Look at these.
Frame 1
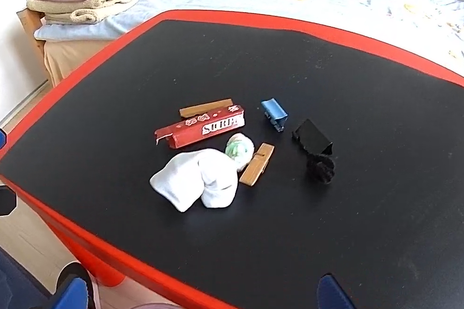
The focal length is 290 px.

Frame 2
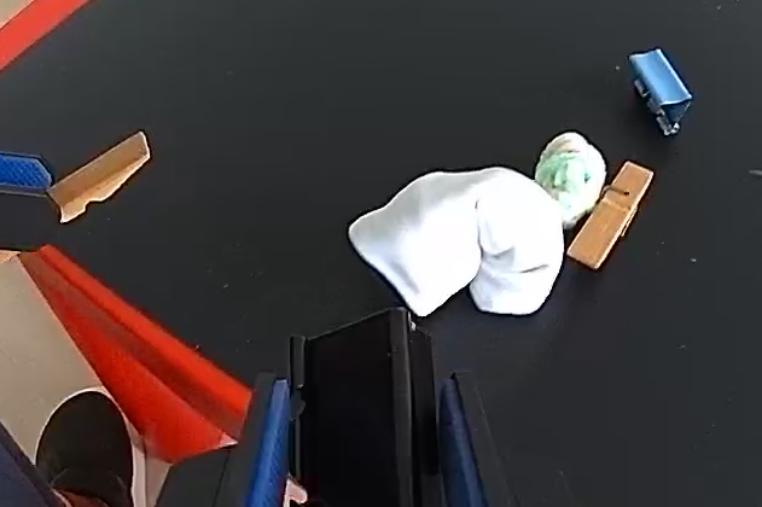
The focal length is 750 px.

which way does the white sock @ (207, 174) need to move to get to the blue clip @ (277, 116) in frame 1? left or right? right
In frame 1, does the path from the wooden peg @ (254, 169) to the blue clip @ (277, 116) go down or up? up
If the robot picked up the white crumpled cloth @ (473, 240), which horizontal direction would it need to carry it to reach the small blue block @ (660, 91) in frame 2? right
